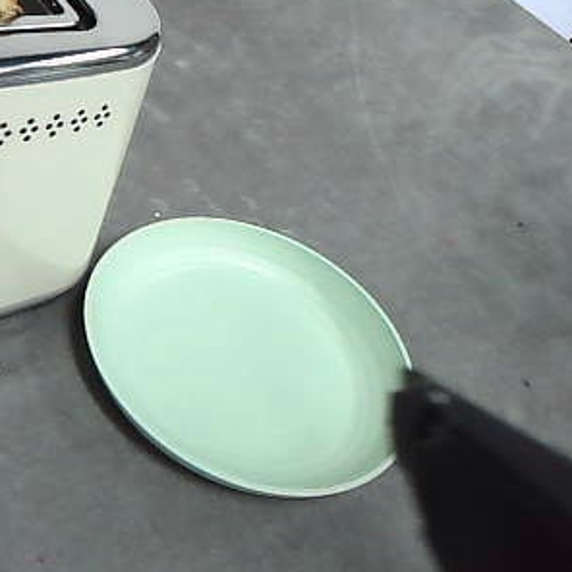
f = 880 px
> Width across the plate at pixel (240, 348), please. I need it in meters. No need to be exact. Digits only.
0.19
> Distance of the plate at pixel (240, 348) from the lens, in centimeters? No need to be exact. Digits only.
52
